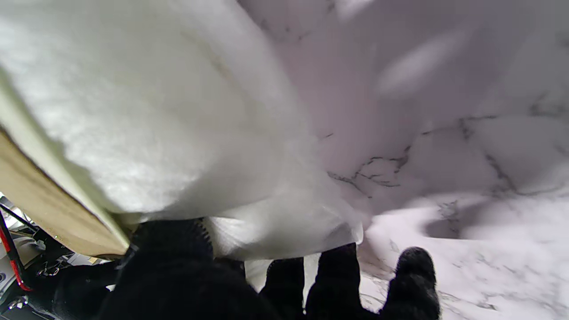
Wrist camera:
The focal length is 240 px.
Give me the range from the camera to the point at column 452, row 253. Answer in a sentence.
The distance between the lens and the point at column 452, row 253 is 6.0 inches.
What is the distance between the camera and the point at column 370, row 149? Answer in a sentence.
The z-distance from the camera to the point at column 370, row 149 is 5.0 inches.
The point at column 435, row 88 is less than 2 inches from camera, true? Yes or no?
no
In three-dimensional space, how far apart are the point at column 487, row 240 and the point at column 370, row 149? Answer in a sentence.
Taking depth into account, the point at column 487, row 240 and the point at column 370, row 149 are 3.2 inches apart.
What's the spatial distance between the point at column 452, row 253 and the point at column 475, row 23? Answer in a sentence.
Taking depth into account, the point at column 452, row 253 and the point at column 475, row 23 are 5.4 inches apart.
